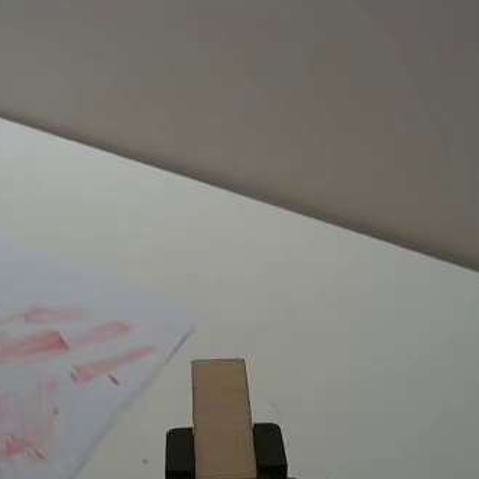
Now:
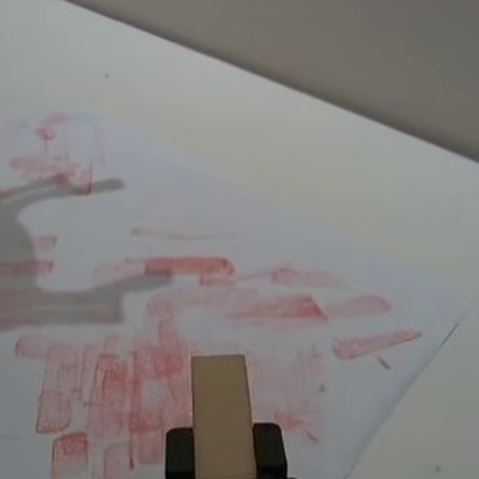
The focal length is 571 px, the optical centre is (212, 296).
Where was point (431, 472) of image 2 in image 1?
[142, 466]
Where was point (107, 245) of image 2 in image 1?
out of view
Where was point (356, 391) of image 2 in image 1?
[87, 408]
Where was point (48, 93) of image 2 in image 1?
out of view
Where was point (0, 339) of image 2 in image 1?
out of view
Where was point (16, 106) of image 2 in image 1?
out of view
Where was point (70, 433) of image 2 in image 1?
out of view
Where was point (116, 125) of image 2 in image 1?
out of view
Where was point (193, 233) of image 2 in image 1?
out of view
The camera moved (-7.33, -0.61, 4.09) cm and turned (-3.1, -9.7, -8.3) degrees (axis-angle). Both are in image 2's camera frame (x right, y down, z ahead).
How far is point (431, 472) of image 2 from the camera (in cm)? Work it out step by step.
Same point in image 1: (142, 466)
Lens distortion: small
With the camera's turn undone = (142, 466) rotated by (3.1, 9.7, 8.3) degrees = (218, 427)
Parallax in x = 218 - 431 = -213 px
Pixels from centre = 218 - 212 = 6 px
Depth = (focal length * move right - pixels from centre * move ahead) / parallax = (571 * (-7.33) - 6 * 4.09) / (-213) = (-4185.43 - 24.54) / (-213) = -4209.97 / (-213) = 19.8 cm
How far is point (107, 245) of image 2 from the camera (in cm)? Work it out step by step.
Same point in image 1: out of view, so can't triangulate
Depth ~ 27.4 cm
